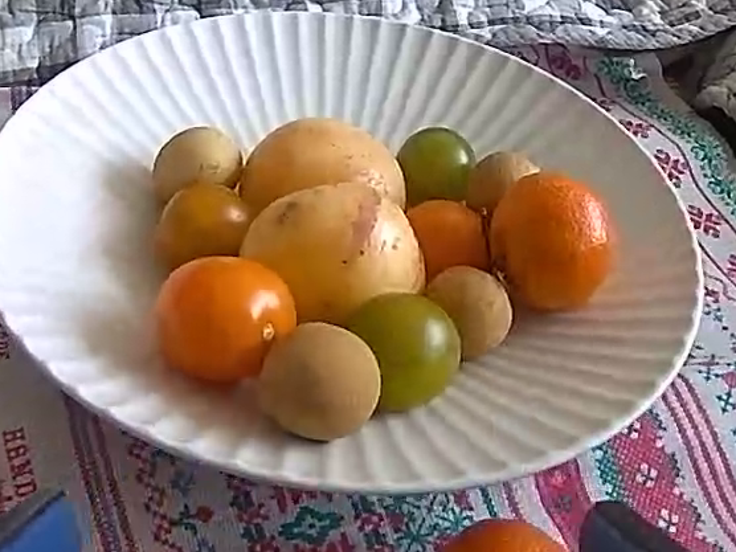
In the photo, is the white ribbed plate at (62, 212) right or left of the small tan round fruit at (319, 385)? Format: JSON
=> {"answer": "left"}
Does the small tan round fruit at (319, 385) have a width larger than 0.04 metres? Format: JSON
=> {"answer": false}
